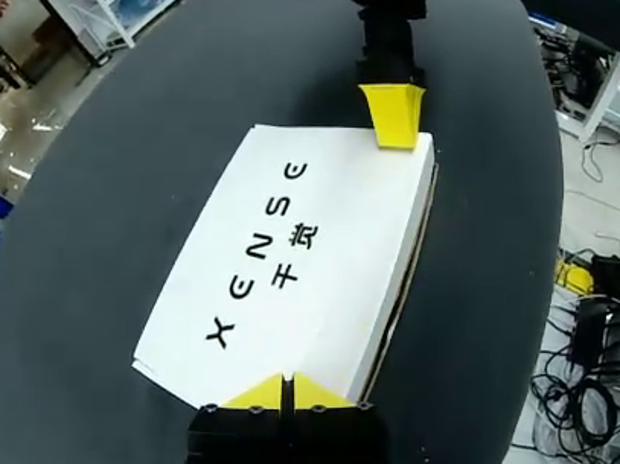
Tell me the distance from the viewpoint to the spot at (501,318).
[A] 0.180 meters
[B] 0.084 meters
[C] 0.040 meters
A
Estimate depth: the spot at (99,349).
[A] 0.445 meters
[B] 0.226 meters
B
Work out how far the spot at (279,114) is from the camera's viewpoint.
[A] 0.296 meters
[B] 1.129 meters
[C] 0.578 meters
A
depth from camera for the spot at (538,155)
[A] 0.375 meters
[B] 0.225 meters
B
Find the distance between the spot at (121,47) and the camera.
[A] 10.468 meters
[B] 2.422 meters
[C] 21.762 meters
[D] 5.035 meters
B
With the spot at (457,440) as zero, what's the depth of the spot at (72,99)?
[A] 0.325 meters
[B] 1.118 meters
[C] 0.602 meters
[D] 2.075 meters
D
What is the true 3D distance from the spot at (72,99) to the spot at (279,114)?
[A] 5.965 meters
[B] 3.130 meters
B
